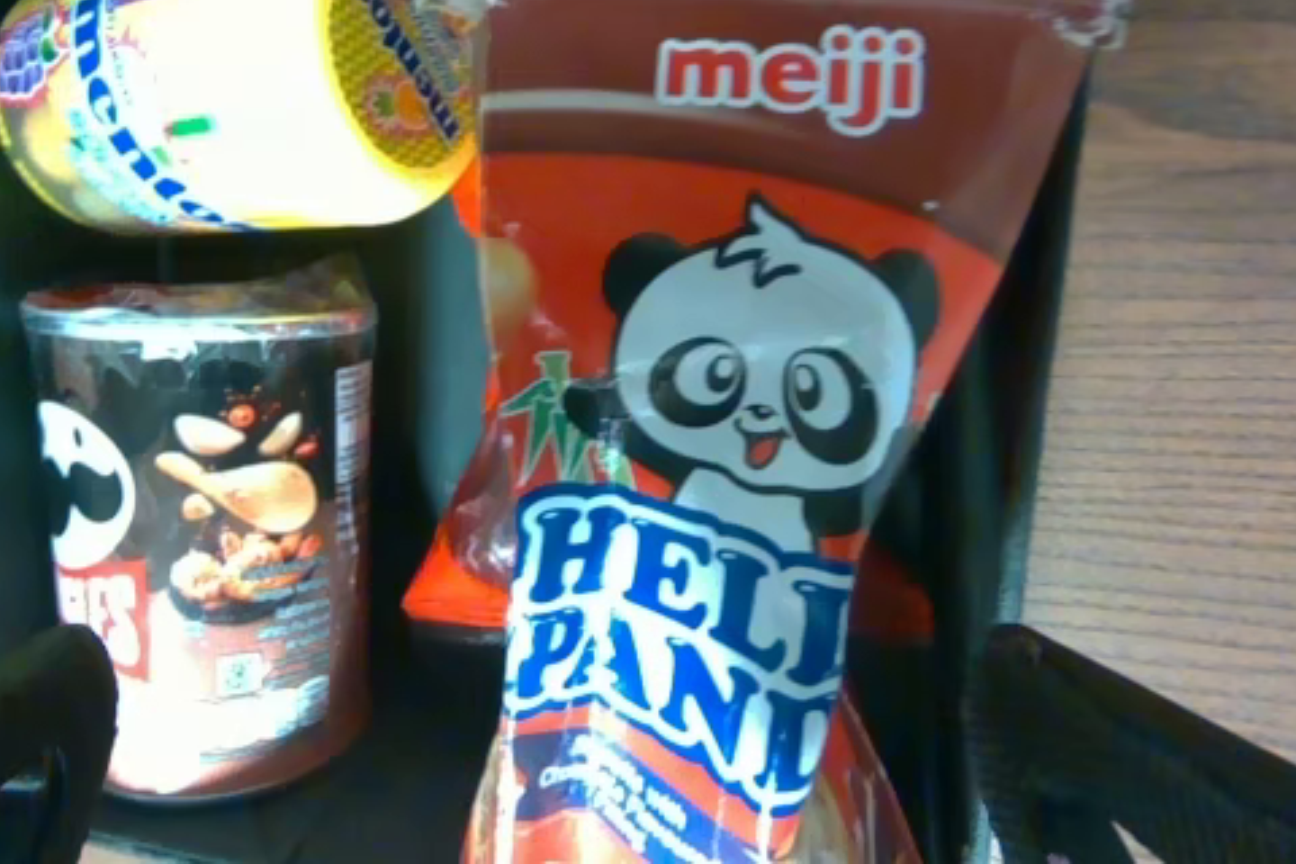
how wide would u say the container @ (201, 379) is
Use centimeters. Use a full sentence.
The real width of the container @ (201, 379) is roughly 6.3 cm.
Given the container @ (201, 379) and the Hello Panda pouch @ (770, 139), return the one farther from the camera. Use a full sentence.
Of the container @ (201, 379) and the Hello Panda pouch @ (770, 139), the more remote from the camera is the container.
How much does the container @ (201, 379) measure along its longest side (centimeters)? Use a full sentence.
The length of the container @ (201, 379) is about 10.3 cm.
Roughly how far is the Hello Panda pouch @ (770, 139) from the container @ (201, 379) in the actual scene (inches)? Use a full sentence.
distance from the Hello Panda pouch @ (770, 139) to the container @ (201, 379) is roughly 4.7 in
